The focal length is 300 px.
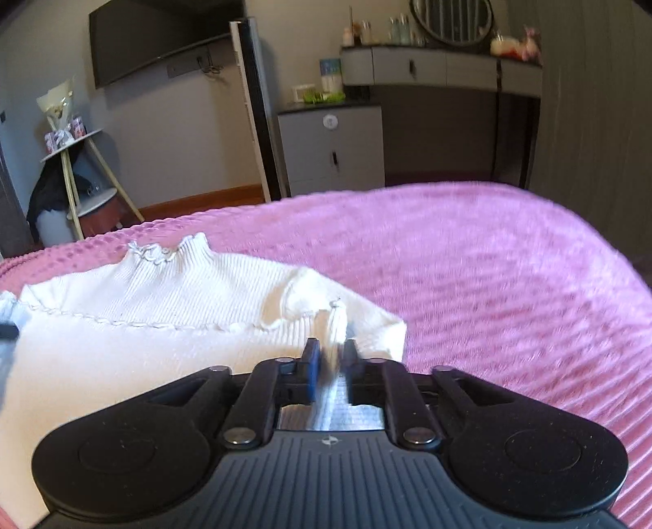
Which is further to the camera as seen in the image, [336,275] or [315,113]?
[315,113]

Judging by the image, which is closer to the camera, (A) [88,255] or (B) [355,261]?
(B) [355,261]

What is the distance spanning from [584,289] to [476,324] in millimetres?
124

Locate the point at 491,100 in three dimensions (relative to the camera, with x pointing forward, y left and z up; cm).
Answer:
(121.0, -82.6, 90.7)

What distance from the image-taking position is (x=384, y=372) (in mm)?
90

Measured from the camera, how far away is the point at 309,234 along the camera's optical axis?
30.4 cm

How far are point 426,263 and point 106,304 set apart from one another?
1.018 ft

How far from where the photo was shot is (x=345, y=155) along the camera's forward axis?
1101 mm

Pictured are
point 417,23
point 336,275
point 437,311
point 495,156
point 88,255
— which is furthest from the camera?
point 495,156

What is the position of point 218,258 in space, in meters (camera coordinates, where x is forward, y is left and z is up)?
(0.278, 0.108, 0.018)

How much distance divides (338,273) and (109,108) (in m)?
1.920

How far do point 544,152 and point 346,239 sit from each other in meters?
1.242

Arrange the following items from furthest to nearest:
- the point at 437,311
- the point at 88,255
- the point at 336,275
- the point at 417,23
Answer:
the point at 417,23
the point at 88,255
the point at 336,275
the point at 437,311

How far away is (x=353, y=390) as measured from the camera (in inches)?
3.63

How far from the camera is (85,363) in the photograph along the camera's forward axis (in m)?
0.180

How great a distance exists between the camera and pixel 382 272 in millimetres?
245

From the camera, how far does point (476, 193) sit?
1.117 ft

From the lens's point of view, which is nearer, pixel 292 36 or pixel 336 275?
pixel 336 275

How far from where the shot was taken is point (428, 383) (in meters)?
0.083

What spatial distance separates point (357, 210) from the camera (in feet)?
1.079

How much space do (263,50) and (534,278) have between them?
4.791 feet

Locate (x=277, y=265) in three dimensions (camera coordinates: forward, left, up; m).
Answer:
(0.265, 0.046, 0.010)

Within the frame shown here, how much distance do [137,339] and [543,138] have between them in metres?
1.459
